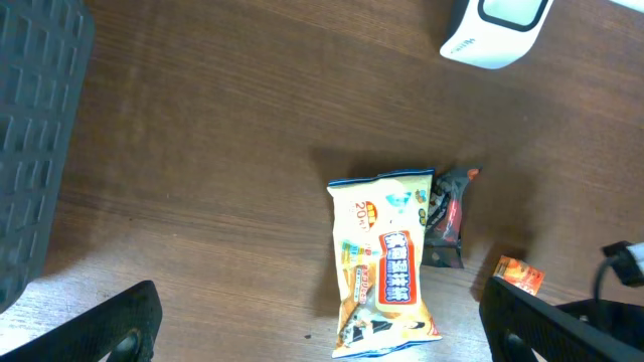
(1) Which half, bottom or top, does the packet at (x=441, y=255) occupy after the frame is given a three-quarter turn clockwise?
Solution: top
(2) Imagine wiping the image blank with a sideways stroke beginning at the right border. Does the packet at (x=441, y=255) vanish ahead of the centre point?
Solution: yes
